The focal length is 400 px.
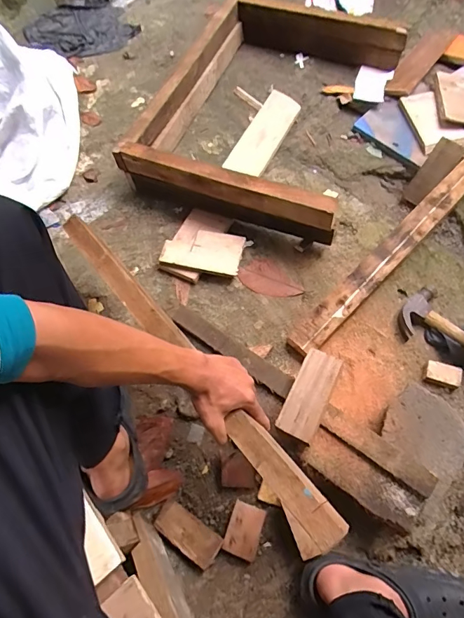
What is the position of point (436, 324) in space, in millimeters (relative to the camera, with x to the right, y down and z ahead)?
(408, 32, 804)

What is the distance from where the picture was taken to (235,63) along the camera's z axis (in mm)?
1240

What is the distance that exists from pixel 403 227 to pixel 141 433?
2.280ft

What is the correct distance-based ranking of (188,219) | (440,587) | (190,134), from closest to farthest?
(440,587) → (188,219) → (190,134)

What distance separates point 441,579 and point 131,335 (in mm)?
588

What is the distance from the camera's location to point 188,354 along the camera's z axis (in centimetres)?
52.3

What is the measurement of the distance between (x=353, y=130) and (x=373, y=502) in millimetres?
903

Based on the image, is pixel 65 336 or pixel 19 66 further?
pixel 19 66

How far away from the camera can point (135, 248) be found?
3.142ft

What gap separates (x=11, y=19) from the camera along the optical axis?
4.458 feet

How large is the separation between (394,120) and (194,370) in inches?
36.02

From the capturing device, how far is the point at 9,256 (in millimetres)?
451

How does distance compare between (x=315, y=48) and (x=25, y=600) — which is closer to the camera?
(x=25, y=600)

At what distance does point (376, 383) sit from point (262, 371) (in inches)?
9.40

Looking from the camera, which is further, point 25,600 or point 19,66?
point 19,66

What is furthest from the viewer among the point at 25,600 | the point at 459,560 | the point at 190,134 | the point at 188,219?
the point at 190,134

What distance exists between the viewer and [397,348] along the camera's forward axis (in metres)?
0.815

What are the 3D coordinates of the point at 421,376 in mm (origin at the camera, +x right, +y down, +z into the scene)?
(368, 131, 782)

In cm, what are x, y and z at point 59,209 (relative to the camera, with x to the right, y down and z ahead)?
(-43.3, -24.9, 102.0)

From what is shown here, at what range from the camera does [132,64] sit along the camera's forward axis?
128.5 cm

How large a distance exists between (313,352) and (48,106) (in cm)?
93.8

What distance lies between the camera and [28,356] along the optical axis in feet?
1.119

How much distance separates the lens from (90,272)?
3.029ft
